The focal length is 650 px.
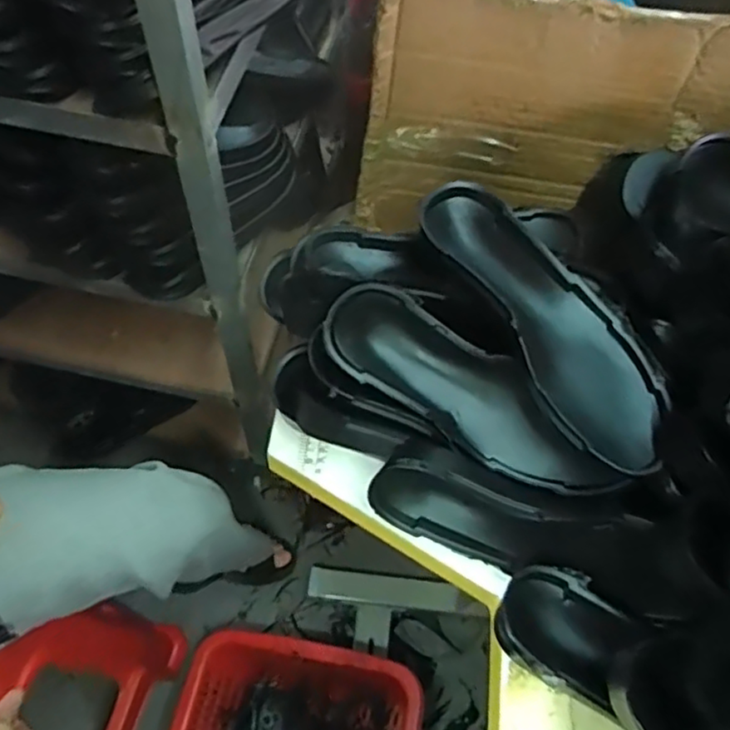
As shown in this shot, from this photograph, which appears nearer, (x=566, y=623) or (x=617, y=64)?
(x=566, y=623)

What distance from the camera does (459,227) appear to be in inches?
20.98

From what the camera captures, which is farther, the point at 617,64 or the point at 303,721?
the point at 303,721

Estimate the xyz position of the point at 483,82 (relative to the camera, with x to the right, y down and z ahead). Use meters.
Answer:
(0.100, -0.237, 0.570)

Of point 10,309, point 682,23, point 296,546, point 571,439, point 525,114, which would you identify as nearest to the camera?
point 571,439

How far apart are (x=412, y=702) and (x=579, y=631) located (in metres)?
0.493

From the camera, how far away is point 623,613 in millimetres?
471

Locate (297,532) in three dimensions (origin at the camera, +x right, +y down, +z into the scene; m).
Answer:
(-0.128, 0.319, 1.215)

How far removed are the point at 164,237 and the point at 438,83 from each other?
315 mm

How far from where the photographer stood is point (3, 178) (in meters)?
0.705

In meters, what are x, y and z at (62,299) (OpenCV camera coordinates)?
(-0.469, -0.099, 1.019)

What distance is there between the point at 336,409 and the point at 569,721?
287 millimetres

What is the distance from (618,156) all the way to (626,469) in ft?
0.950

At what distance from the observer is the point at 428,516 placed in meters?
0.509

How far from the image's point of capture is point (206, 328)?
1020 millimetres

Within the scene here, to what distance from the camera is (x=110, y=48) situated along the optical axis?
0.531m

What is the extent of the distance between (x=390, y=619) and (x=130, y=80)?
2.958 feet

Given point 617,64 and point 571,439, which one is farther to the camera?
point 617,64

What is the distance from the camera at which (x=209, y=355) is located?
1.003 m

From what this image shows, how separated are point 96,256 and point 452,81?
0.431 metres

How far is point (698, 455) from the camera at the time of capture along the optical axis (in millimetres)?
451

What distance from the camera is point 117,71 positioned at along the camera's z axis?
53.3cm

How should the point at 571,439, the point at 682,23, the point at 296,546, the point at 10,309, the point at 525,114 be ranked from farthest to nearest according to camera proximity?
the point at 296,546, the point at 10,309, the point at 525,114, the point at 682,23, the point at 571,439
